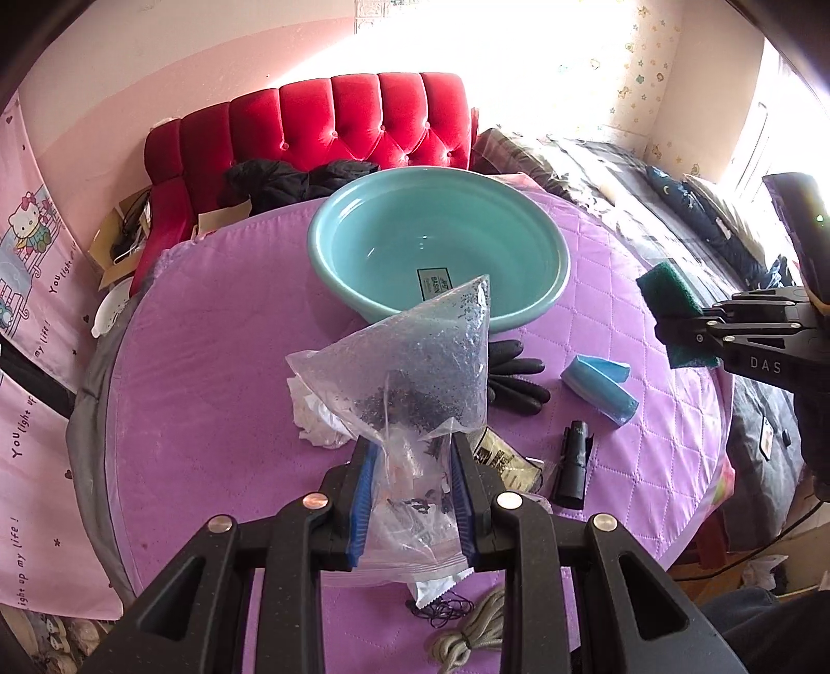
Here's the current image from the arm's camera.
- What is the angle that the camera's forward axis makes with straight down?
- approx. 35°
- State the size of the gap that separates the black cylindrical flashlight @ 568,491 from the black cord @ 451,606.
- approx. 114 millimeters
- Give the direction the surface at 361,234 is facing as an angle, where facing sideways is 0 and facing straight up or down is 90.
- approx. 27°
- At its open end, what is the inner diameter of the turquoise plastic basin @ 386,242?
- approx. 253 millimeters
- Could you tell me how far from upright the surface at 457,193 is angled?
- approx. 23°
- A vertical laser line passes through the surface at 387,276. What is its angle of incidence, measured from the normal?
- approx. 10°
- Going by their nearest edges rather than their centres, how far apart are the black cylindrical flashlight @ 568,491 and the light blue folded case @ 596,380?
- approx. 34 millimeters
